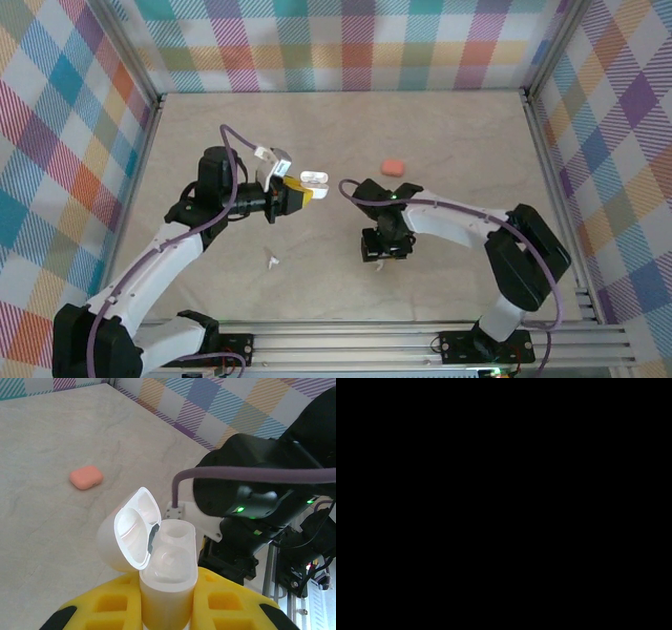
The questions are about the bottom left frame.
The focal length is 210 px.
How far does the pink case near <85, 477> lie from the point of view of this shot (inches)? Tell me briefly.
In this image, the depth of the pink case near <85, 477> is roughly 15.4 in.

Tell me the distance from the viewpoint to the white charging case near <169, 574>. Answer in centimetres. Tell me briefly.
The camera sees the white charging case near <169, 574> at a depth of 7.3 cm.

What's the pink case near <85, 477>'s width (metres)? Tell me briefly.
The width across the pink case near <85, 477> works out to 0.060 m.

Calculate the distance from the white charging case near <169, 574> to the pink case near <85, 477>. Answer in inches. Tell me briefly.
Straight-line distance, the white charging case near <169, 574> to the pink case near <85, 477>: 14.2 in.

